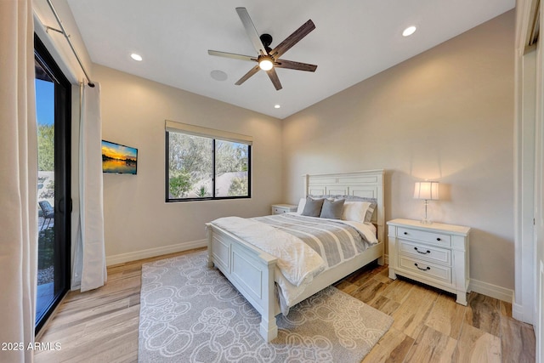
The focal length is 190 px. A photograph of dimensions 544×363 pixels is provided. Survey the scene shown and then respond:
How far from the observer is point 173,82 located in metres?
3.36

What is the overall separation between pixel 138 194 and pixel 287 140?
3432mm

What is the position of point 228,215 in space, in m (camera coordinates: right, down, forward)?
(-0.95, 0.74, 4.12)

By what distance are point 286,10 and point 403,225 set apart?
2.85 metres

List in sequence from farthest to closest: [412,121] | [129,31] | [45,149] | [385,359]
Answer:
[412,121] → [129,31] → [45,149] → [385,359]

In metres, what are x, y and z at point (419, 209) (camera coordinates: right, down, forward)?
(2.08, 0.40, 2.66)

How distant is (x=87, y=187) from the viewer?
7.47 ft

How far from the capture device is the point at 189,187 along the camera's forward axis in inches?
150

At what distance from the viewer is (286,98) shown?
3922 mm

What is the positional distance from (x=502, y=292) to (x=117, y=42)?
538 cm

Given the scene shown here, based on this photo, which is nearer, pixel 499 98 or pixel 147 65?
pixel 499 98

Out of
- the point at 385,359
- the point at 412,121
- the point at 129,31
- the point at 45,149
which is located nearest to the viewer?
the point at 385,359

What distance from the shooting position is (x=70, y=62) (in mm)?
1980

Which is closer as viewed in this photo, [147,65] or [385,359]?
[385,359]

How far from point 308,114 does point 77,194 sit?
4.18 m

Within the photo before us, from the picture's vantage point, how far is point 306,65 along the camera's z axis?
7.22 feet

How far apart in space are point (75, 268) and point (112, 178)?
1299 millimetres

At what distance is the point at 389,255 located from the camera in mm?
2570

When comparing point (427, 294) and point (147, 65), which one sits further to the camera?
point (147, 65)

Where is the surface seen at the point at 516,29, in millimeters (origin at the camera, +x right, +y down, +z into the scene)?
(2439, -1519, 1884)

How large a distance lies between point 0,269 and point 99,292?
206 centimetres

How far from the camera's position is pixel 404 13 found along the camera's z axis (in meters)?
2.00

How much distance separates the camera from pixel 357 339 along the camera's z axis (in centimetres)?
156
